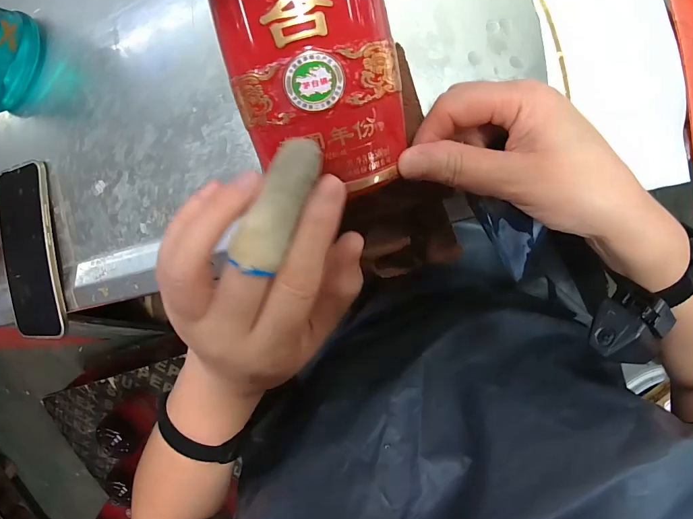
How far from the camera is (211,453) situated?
262 millimetres

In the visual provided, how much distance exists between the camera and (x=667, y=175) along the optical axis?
0.844 ft

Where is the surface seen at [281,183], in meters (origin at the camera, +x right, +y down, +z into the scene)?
(-0.026, -0.030, 0.162)

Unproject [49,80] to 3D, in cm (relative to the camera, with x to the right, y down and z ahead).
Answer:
(-26.9, -15.2, 27.5)

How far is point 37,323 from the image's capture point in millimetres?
296

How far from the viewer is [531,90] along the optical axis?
0.560 ft

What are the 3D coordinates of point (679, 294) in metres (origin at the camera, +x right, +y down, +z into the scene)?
(0.189, 0.025, 0.181)

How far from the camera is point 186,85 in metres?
0.272

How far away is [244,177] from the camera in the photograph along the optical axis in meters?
0.166

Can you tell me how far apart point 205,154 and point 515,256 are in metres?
0.218

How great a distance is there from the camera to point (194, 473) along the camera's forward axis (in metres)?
0.266

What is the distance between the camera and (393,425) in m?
0.222

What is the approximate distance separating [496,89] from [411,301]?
0.695 feet

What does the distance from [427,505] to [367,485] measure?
1.29 inches

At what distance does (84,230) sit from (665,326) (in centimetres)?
42.4

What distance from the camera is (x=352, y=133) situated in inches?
6.81
